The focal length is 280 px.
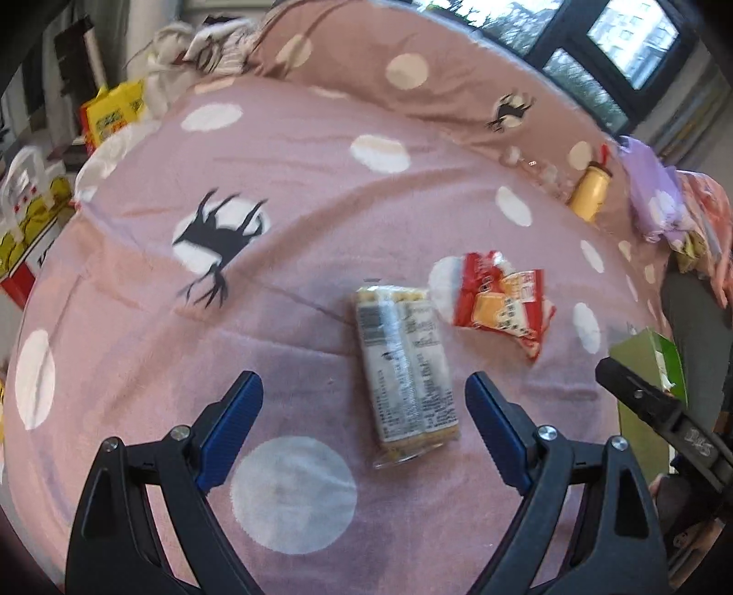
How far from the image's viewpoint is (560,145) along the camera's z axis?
0.41m

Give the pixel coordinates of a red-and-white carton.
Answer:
(27, 256)

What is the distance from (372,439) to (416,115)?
488 mm

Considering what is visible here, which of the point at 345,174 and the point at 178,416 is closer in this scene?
the point at 178,416

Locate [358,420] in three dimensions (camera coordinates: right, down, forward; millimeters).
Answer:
(-5, 71, 155)

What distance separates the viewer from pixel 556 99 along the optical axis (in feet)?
1.17

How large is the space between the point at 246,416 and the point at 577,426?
0.29 m

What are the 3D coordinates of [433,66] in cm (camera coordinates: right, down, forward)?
(11.1, -39.4, 34.3)

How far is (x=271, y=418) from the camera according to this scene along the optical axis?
0.14 meters

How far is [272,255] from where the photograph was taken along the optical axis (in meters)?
0.18

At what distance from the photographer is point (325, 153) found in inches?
10.00

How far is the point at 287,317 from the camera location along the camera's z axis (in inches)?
6.69

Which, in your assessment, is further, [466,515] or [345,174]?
[345,174]

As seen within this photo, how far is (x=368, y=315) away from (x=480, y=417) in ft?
0.32

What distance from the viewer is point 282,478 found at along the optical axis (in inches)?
4.88

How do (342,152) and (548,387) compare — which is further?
(342,152)

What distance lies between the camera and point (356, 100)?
1.173 ft

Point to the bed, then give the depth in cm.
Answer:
(293, 293), 17.8 cm

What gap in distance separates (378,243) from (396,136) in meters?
0.19
